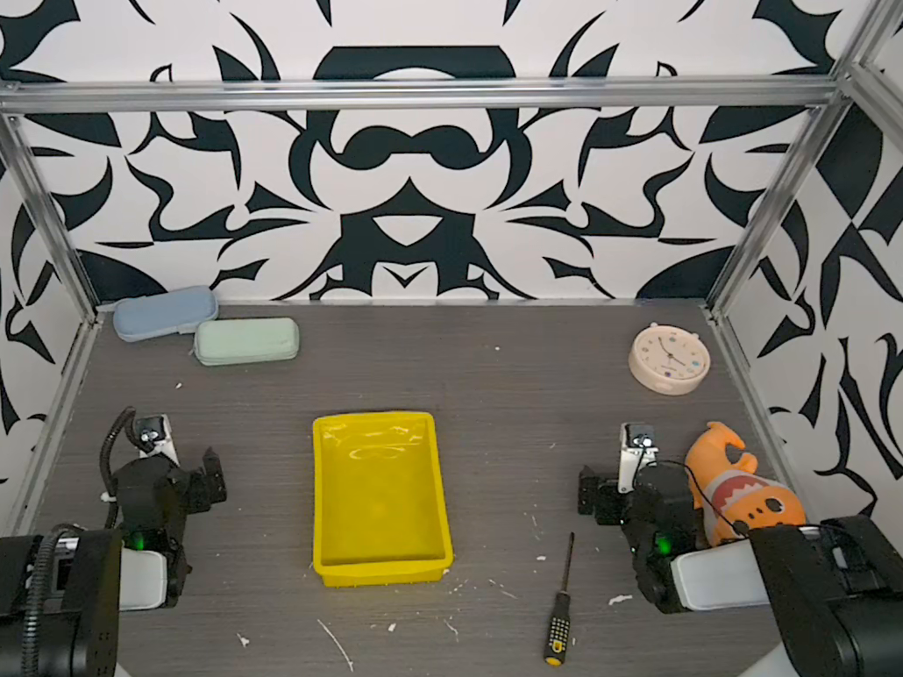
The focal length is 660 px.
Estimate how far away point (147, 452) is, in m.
0.811
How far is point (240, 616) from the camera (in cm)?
87.5
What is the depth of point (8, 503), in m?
1.029
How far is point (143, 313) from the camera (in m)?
1.191
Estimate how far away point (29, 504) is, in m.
1.041
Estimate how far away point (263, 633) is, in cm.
86.0
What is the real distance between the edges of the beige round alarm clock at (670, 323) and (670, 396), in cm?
14.0
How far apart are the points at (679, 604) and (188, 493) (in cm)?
59.5
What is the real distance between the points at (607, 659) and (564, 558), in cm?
13.6
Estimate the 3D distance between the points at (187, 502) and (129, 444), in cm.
11.1
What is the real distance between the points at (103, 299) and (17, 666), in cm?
93.5
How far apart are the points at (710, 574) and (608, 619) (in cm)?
25.6
